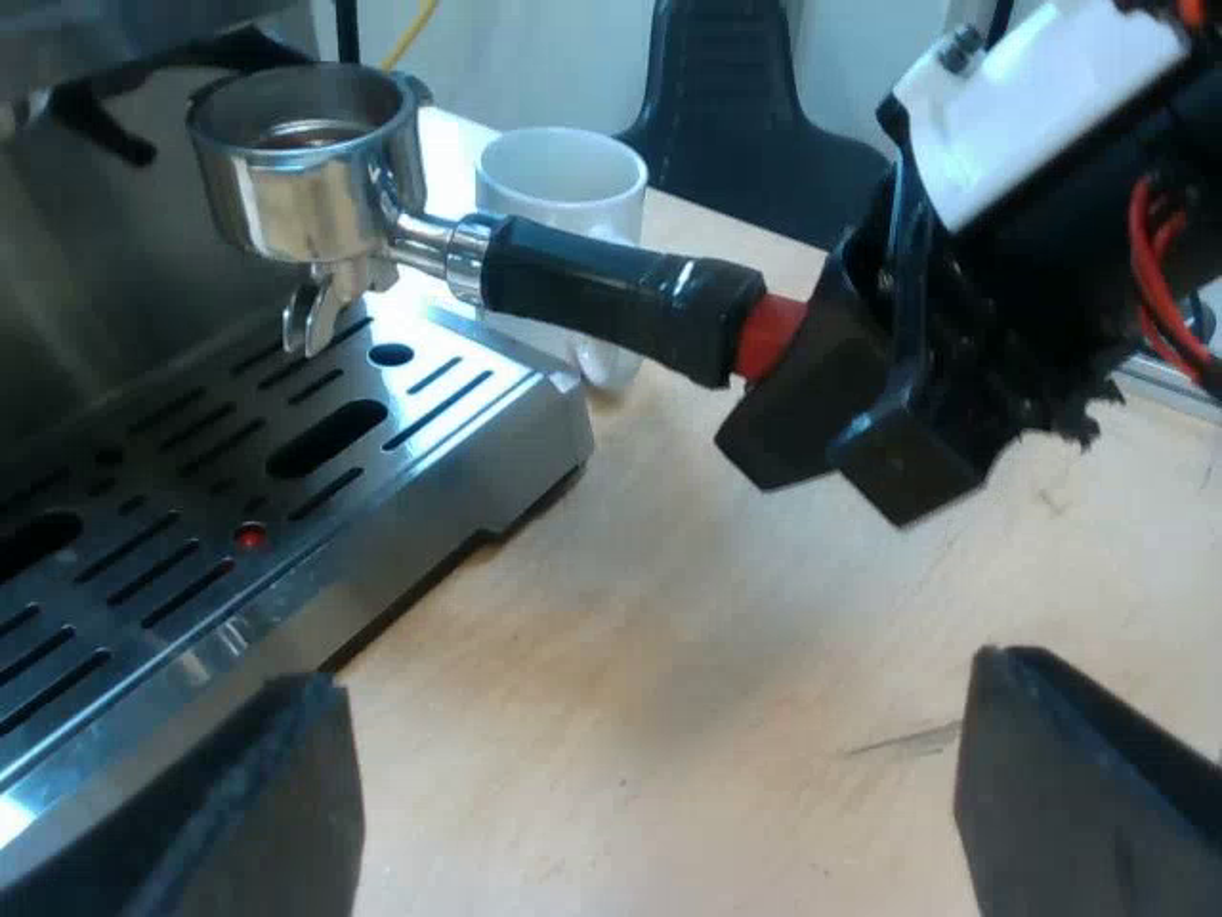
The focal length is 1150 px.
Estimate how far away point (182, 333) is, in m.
0.455
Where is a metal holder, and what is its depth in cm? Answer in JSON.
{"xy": [316, 153], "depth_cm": 30.8}
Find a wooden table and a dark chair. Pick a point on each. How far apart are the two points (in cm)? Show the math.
Wooden table: at (707, 650), depth ~ 44.8 cm
Dark chair: at (736, 113), depth ~ 122.3 cm
Difference in the image plane ~ 46.4 cm
Depth difference = 122.3 - 44.8 = 77.5 cm
Straight-line distance = sqrt(difference in the image plane**2 + depth difference**2) = sqrt(46.4**2 + 77.5**2) = 90.3 cm
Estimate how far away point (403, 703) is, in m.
0.415
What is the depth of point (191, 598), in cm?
36.9
